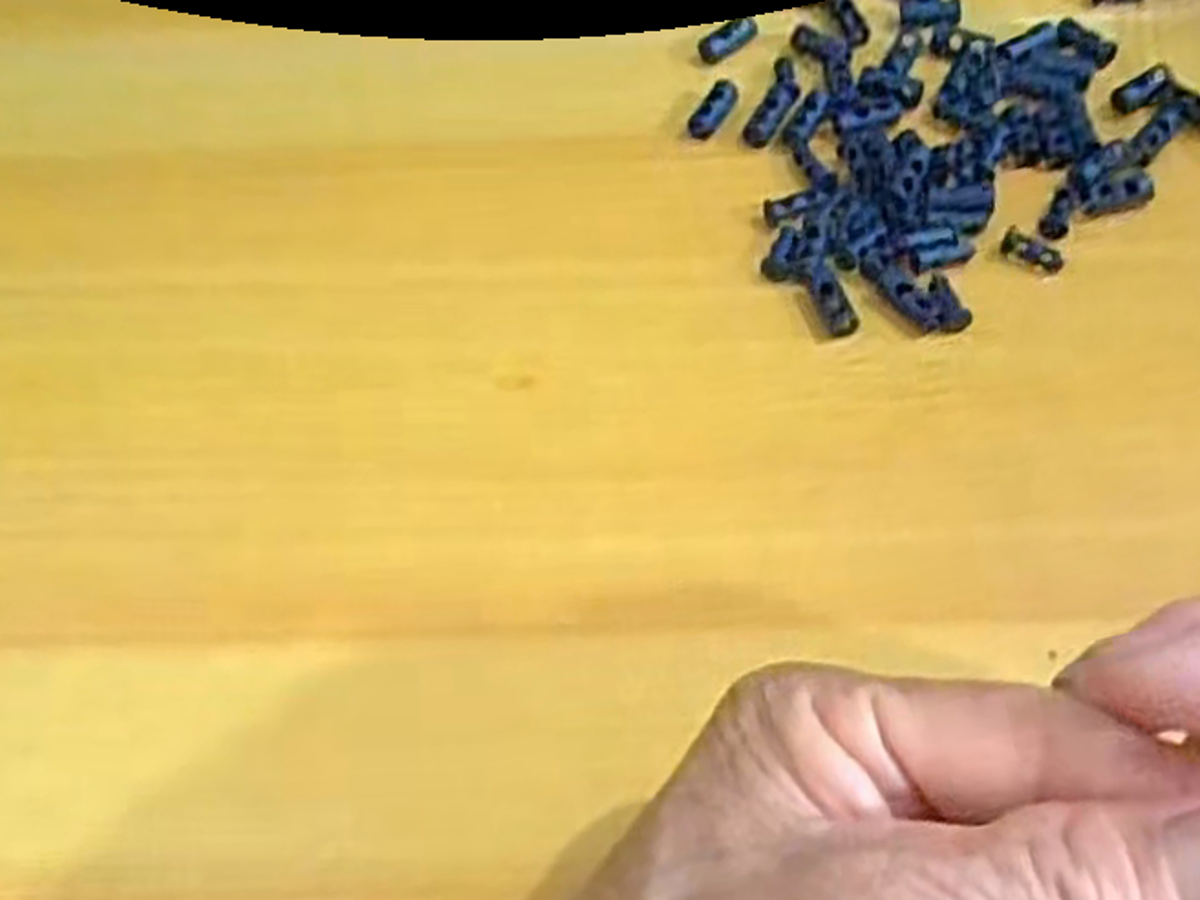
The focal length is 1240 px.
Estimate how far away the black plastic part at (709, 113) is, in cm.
34.9
